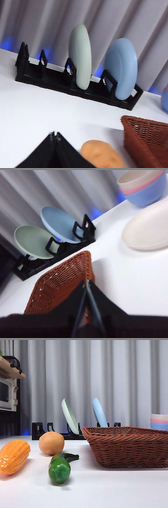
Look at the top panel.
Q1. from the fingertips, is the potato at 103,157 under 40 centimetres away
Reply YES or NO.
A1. YES

